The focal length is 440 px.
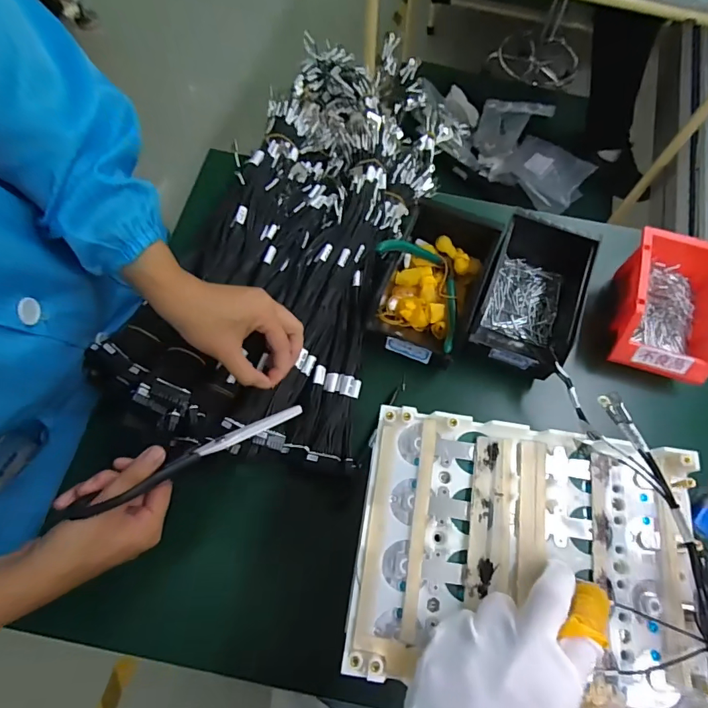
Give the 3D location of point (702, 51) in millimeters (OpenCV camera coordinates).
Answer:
(1102, -950, 1390)

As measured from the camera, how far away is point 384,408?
32.4 centimetres

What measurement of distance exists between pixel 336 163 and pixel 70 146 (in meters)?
0.336

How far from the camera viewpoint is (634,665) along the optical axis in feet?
0.864

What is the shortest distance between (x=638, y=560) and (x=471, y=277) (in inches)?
13.59

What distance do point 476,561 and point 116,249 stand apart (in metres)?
0.349

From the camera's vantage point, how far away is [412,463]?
12.58 inches

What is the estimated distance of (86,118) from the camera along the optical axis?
1.040 ft

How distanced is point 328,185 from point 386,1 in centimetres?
218.8

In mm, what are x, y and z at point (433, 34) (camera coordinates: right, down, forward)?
(395, -1558, 2220)

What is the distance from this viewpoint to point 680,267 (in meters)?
0.521

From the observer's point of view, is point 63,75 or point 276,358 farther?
point 276,358

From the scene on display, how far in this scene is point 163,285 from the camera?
0.363m

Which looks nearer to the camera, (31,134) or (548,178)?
(31,134)

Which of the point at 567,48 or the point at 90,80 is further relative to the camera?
the point at 567,48

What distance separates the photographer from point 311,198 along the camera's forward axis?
0.553 m

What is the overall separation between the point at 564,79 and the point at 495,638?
2502 millimetres

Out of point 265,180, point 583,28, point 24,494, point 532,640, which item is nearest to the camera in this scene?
point 532,640

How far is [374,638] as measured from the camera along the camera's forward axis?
0.269 meters

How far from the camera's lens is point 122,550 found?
351 mm

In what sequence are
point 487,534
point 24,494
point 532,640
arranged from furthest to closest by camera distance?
point 24,494
point 487,534
point 532,640

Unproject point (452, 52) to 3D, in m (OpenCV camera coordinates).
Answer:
(0.497, -1.503, 2.260)

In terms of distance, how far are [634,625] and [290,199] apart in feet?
1.727
